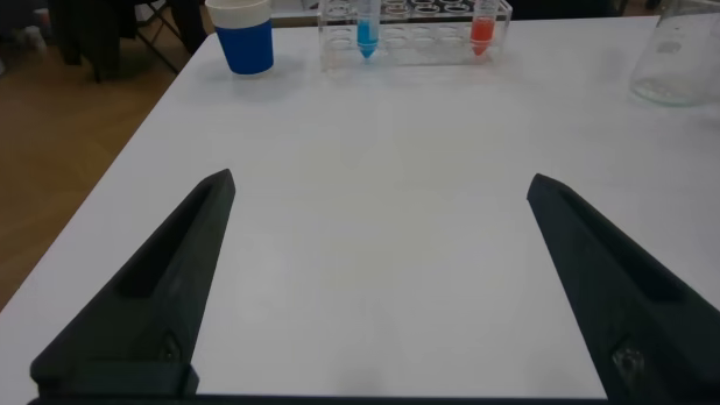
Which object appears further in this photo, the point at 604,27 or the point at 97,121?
the point at 97,121

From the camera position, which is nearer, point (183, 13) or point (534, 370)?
point (534, 370)

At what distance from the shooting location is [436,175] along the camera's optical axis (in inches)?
13.62

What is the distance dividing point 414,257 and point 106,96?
2268mm

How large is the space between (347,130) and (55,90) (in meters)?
2.41

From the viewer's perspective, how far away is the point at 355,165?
14.06 inches

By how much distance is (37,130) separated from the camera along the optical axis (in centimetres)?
173.1

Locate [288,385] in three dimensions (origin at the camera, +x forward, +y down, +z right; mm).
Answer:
(215, 105, -41)

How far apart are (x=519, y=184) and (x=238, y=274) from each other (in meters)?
0.25

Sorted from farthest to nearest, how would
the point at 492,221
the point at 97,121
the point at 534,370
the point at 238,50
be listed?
the point at 97,121
the point at 238,50
the point at 492,221
the point at 534,370

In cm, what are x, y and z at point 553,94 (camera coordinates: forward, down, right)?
(44.6, -12.7, 22.9)

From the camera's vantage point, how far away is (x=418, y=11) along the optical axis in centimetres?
52.5

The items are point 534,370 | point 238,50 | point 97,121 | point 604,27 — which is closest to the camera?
point 534,370

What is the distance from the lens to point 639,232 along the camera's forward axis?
0.967ft

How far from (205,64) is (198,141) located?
192mm

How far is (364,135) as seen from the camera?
1.288 feet

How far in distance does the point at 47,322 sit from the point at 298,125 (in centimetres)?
27.3

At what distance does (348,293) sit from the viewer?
25.8 cm

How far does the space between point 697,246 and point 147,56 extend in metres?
2.77

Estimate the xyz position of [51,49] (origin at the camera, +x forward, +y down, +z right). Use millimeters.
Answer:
(2433, -1031, -2074)

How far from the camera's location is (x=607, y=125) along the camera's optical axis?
40.0cm

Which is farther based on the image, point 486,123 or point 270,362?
point 486,123

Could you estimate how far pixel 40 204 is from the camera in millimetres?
1361
